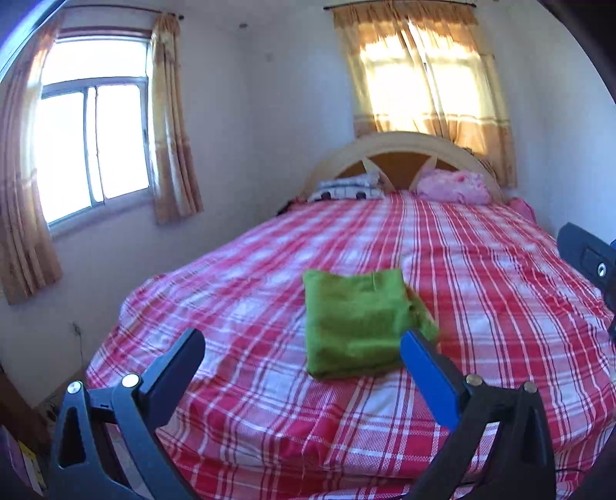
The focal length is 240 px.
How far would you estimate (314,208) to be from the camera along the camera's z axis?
1522 millimetres

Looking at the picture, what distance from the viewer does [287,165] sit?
2256 millimetres

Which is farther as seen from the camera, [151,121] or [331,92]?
[331,92]

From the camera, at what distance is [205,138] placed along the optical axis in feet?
5.55

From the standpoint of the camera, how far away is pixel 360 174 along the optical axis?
6.372 ft

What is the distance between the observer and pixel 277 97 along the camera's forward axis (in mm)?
1996

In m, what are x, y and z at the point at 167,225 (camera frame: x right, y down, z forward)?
(-0.975, -0.272, 1.504)

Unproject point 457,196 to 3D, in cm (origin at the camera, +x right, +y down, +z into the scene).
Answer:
(104.4, -44.2, 127.0)

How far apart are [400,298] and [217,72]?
250.2 cm

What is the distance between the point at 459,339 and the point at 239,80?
279.7 centimetres

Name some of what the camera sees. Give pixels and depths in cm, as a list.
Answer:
- white patterned pillow [349,189]: 173.4 cm
- small green garment [356,321]: 35.2 cm
- pink pillow [452,187]: 130.7 cm
- wooden headboard [400,148]: 168.7 cm

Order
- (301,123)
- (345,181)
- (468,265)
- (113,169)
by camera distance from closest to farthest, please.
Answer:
(468,265) → (113,169) → (345,181) → (301,123)

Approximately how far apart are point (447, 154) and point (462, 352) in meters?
1.87

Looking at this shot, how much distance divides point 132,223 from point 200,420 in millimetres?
1475

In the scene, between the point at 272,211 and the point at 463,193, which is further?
the point at 272,211

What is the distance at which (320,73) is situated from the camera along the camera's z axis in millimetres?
1722

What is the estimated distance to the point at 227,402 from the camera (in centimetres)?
29.6

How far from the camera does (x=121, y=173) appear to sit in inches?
47.18
